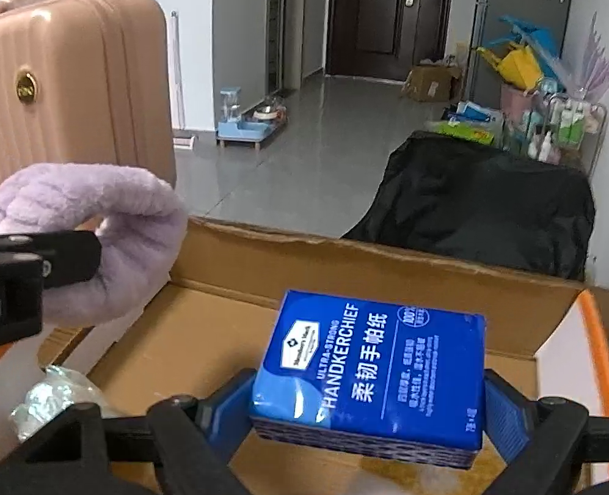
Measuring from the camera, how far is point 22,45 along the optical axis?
26.1 centimetres

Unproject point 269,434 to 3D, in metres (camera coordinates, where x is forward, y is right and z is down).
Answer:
(0.126, -0.011, 0.055)

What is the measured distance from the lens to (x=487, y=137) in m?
2.232

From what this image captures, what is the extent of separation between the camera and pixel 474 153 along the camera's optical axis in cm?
98.5

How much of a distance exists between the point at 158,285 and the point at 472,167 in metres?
0.918

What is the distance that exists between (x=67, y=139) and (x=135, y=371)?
0.570ft

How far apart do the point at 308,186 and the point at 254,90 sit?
1.201 m

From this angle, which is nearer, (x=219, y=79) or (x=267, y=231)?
(x=267, y=231)

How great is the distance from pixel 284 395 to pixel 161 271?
110 millimetres

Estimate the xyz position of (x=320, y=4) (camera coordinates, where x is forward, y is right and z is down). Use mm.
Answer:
(3907, 89, -2317)

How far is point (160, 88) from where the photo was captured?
1.256 feet

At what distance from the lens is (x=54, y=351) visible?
0.257 m

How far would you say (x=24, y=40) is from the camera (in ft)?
0.847

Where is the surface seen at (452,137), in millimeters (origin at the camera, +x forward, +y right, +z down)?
(995, 336, -259)

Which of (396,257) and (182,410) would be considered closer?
(182,410)

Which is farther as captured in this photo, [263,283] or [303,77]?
[303,77]

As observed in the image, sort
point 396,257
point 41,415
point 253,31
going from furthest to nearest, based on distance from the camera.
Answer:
point 253,31 > point 396,257 > point 41,415

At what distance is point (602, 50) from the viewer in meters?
1.504

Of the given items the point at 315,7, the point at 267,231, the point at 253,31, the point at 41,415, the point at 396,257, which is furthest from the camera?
the point at 315,7

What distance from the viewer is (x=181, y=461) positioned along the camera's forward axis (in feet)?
0.229

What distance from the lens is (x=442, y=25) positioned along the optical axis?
12.684 feet

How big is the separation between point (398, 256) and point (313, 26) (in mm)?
4117

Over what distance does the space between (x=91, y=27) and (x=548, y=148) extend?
5.634 ft
